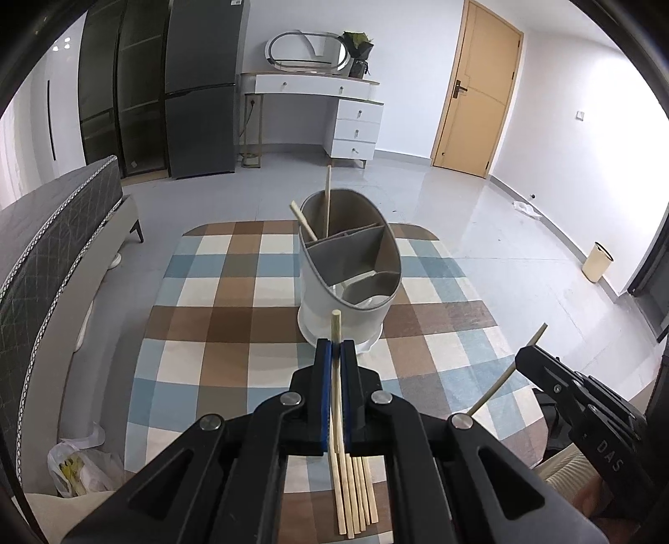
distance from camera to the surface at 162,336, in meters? Approximately 0.301 meters.
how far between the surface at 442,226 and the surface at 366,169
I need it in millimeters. Approximately 873 millimeters.
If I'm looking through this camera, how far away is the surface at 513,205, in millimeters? Approximately 2101 millimeters.
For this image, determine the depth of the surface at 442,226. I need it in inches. Approximately 55.1 inches.
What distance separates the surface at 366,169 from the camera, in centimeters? Approximately 192.3 centimeters.
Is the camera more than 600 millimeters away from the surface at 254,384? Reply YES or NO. NO.
